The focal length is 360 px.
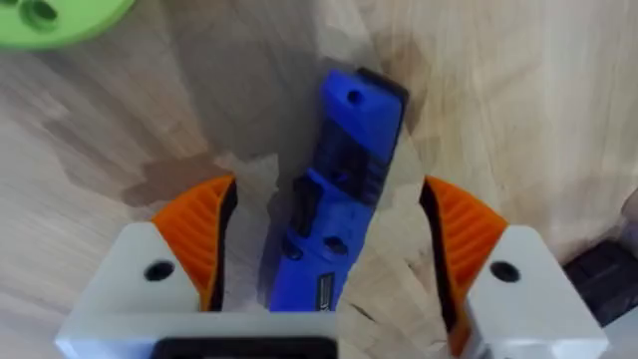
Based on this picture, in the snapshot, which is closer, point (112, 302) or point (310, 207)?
point (112, 302)

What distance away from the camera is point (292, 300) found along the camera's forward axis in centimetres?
22.5

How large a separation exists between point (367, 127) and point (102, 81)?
110mm

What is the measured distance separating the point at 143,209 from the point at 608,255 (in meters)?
0.482

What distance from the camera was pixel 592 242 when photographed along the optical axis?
1.381ft

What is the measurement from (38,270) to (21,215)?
0.038m

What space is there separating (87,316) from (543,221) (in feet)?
1.213

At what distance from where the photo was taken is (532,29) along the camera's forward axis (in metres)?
0.206

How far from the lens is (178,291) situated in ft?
0.393

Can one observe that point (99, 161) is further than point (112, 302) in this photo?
Yes

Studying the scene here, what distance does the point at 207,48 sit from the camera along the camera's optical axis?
0.153 m

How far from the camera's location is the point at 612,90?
0.265m

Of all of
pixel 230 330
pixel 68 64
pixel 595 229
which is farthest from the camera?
pixel 595 229

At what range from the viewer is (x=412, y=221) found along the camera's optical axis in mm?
275

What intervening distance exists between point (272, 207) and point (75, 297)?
0.122m

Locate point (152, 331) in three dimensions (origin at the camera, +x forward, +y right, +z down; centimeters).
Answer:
(10.2, -4.8, 4.4)

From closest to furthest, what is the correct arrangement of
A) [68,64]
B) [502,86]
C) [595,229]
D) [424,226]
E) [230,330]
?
[230,330], [68,64], [502,86], [424,226], [595,229]

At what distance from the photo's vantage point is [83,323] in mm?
106

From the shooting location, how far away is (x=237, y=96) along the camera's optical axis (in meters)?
0.170

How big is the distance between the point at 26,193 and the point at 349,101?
0.150 meters

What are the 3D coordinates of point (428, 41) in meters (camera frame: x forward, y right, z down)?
(0.187, 0.054, -0.068)

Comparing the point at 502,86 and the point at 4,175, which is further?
the point at 502,86

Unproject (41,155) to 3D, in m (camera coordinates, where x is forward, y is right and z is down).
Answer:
(0.155, -0.120, -0.008)
